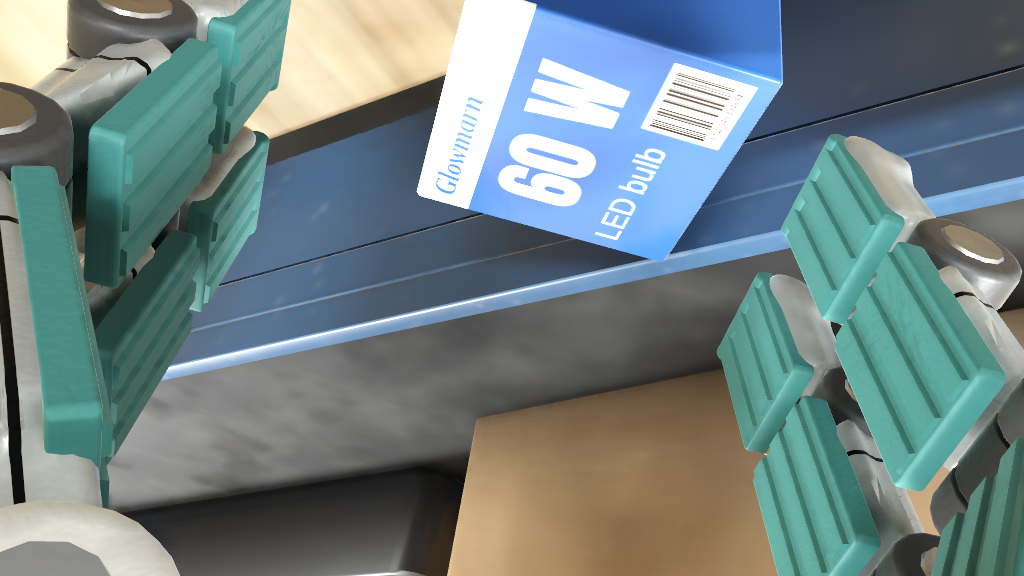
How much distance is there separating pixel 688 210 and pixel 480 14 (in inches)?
2.71

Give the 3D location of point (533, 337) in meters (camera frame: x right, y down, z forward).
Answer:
(0.008, 0.017, 0.326)

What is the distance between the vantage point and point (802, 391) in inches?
5.79

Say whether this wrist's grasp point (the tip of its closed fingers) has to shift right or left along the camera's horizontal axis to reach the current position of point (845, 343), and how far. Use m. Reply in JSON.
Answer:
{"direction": "right", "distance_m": 0.044}

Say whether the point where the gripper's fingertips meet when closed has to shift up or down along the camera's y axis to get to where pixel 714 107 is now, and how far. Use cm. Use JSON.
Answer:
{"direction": "up", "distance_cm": 2.6}

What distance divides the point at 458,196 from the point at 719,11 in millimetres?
73

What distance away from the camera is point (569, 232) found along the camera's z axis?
0.749 ft

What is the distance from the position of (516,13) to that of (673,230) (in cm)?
7.0

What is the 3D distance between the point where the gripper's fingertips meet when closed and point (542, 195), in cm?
7.1

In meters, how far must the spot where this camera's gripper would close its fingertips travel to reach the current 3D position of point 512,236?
0.154

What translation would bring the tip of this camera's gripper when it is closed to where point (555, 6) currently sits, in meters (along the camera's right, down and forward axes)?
(0.006, -0.043, 0.029)

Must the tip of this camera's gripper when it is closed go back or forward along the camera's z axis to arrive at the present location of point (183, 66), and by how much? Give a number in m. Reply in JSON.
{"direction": "back", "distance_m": 0.042}

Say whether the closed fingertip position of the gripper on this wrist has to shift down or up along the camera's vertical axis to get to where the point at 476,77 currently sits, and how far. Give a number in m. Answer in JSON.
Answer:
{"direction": "up", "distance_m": 0.033}

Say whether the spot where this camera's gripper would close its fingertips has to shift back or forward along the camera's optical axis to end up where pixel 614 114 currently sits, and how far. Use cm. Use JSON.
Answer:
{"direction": "forward", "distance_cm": 4.6}

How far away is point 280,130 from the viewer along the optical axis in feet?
1.236

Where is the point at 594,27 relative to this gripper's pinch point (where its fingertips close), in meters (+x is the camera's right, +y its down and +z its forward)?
(0.013, -0.039, 0.029)

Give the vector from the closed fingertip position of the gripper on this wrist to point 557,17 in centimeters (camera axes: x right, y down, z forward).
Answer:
(0.6, -4.1, 2.9)

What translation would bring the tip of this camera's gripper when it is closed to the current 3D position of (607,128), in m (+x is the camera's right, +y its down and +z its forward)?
(0.018, -0.023, 0.050)

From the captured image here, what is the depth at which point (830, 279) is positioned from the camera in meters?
0.139

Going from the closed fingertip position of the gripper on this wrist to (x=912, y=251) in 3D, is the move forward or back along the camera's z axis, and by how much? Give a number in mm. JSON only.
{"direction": "back", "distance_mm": 27}
